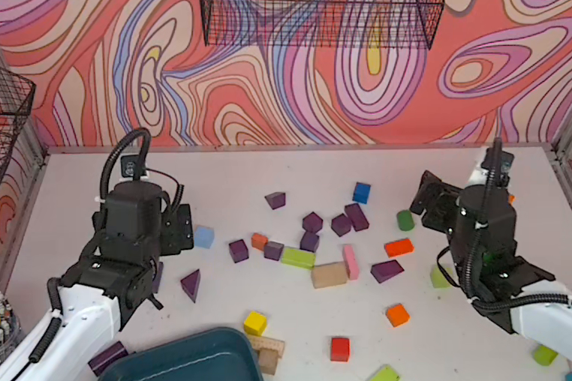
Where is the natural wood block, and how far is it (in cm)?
(326, 275), 101.7 cm
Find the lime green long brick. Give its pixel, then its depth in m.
(305, 259), 1.039 m
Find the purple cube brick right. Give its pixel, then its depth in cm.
(358, 219), 109.6 cm
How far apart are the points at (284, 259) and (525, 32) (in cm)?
63.1
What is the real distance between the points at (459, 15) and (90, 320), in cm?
85.3
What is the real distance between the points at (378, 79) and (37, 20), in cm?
67.0
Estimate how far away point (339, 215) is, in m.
1.082
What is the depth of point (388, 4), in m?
1.017
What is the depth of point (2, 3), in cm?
98.8
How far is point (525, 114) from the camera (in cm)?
121.3
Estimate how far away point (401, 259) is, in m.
1.041
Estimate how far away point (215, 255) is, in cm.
106.8
